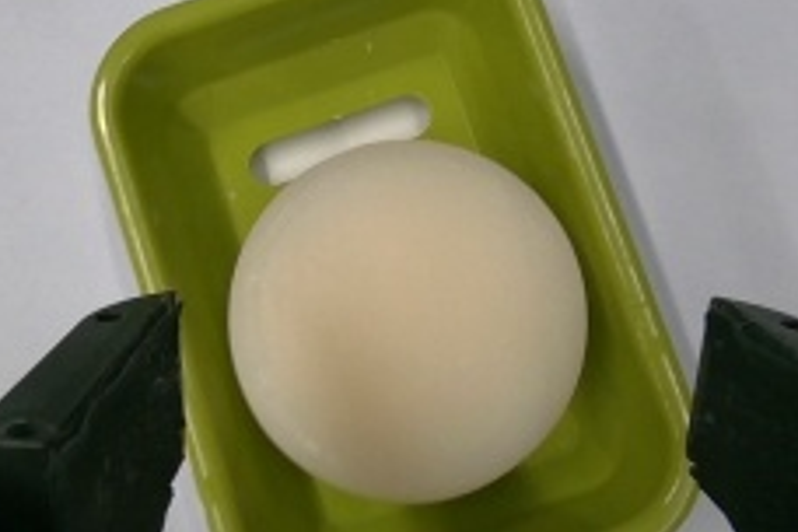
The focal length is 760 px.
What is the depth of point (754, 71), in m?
0.180
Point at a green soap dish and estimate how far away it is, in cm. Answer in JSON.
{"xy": [404, 15], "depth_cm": 16.7}
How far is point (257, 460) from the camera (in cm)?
15.4
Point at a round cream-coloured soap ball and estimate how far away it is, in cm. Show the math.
Pixel: (407, 288)
Edge pixels: (364, 494), (450, 148)
Span in the image = √((450 - 364)² + (494 - 148)²) = 357 px
Physical span ≈ 6.3 cm
Depth = focal length × physical span / span in the image = 760 × 6.3 / 357 = 13.4 cm
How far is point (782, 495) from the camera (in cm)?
7.9
